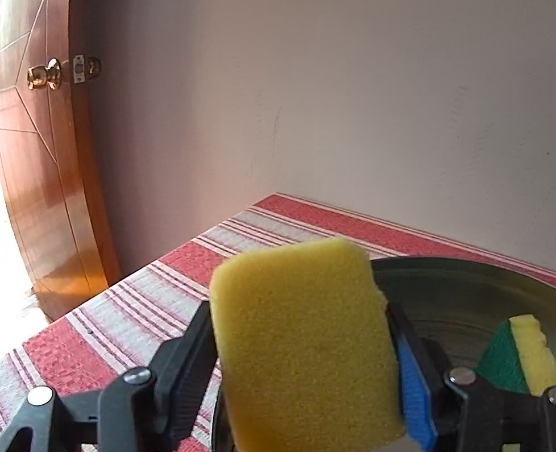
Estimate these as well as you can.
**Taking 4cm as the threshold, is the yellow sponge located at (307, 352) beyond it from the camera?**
yes

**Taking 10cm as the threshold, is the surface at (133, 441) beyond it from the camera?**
no

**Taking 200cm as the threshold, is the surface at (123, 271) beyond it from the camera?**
no

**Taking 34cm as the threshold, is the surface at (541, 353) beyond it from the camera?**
no

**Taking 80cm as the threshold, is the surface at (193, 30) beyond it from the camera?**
no

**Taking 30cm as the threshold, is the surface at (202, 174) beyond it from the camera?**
yes

